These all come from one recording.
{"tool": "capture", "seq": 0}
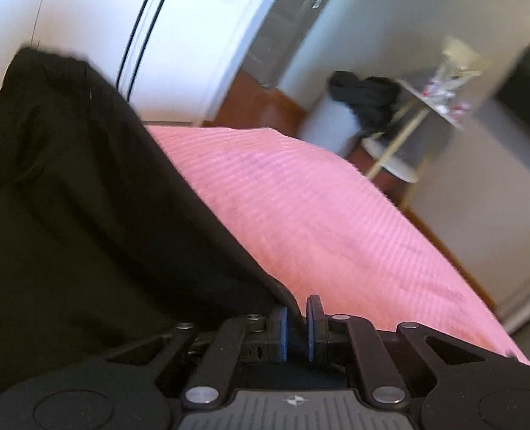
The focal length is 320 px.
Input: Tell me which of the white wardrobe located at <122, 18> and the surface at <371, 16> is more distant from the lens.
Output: The surface at <371, 16> sits farther back.
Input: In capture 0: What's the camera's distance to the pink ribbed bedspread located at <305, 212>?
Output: About 0.47 m from the camera.
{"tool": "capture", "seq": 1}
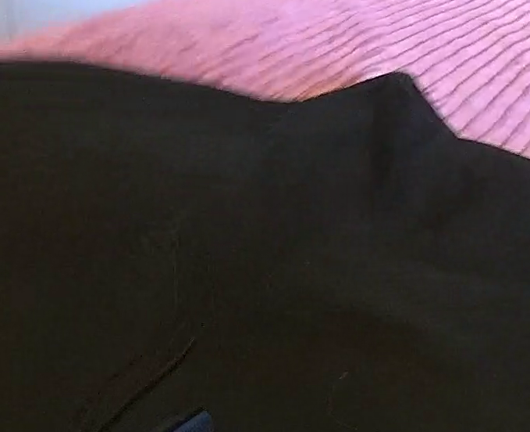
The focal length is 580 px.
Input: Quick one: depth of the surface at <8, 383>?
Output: Depth: 0.18 m.
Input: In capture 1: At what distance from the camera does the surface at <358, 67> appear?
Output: Maybe 0.39 m.
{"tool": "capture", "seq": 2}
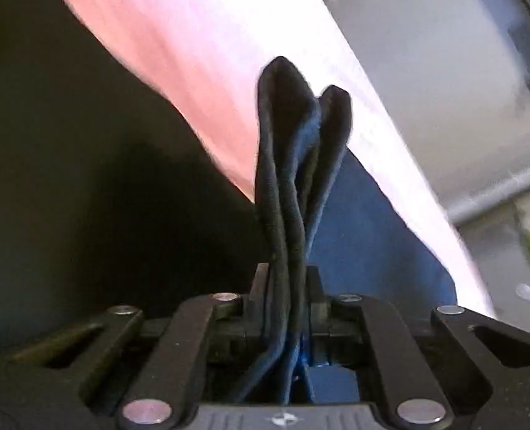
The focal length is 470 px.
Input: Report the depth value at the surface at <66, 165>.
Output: It's 0.18 m away.
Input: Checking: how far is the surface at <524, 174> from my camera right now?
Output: Around 1.52 m.
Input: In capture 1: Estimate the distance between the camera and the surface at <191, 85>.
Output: I'd estimate 0.30 m.
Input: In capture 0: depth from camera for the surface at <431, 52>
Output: 1.61 m or so.
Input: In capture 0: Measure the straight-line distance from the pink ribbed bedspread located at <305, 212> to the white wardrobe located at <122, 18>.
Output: I'd say 1.04 m.
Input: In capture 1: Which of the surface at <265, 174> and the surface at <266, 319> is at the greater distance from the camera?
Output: My answer is the surface at <265, 174>.
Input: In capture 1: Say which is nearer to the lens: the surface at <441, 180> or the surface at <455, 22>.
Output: The surface at <441, 180>.
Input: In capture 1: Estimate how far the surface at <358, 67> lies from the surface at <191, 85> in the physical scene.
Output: I get 0.13 m.
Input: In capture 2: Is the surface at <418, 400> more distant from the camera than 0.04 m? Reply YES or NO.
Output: YES.
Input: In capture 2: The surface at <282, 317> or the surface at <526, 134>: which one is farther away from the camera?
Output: That's the surface at <526, 134>.
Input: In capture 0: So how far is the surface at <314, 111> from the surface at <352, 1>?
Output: It comes to 1.04 m.
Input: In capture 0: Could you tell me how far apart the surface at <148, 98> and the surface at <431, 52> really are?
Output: They're about 1.67 m apart.
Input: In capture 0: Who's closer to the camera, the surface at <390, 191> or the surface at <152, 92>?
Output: The surface at <152, 92> is nearer.
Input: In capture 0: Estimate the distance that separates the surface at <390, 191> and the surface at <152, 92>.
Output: About 1.41 m apart.
